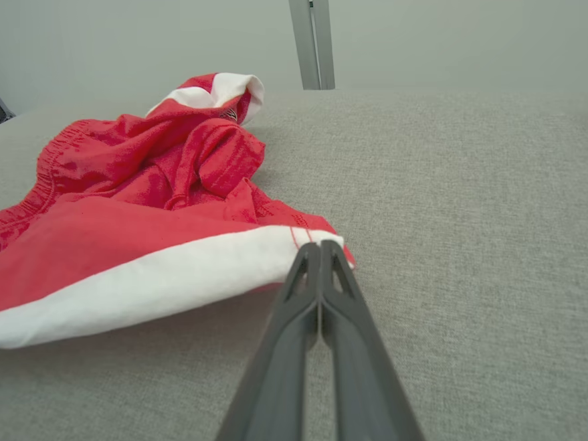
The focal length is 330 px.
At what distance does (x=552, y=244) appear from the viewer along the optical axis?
176mm

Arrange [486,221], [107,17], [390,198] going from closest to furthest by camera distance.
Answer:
[486,221] < [390,198] < [107,17]

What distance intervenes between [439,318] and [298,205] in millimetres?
117

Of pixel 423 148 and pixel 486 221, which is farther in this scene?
pixel 423 148

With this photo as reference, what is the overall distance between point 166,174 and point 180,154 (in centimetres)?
1.8

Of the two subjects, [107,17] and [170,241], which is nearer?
[170,241]

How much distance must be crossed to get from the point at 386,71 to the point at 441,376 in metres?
0.645

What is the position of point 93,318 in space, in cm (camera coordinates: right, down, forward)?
(-7.8, 3.8, 13.0)

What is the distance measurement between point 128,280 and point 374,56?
2.166ft

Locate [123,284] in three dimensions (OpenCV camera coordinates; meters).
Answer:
(-0.066, 0.025, 0.130)

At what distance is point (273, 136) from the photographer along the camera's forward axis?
1.020ft

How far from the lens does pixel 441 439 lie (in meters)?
0.126

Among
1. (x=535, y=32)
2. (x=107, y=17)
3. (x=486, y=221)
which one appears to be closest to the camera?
(x=486, y=221)

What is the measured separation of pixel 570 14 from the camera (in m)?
0.504

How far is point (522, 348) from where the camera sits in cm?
14.2

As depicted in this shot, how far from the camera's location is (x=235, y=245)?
127mm

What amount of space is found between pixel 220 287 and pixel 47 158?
20.6 centimetres

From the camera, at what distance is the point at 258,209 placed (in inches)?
7.45

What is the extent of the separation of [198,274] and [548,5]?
0.698 meters

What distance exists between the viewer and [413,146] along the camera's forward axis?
26.4 cm

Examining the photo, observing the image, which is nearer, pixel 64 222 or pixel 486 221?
pixel 64 222

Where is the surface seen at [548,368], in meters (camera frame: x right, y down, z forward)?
(0.110, 0.064, 0.135)

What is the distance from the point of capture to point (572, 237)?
6.97 inches
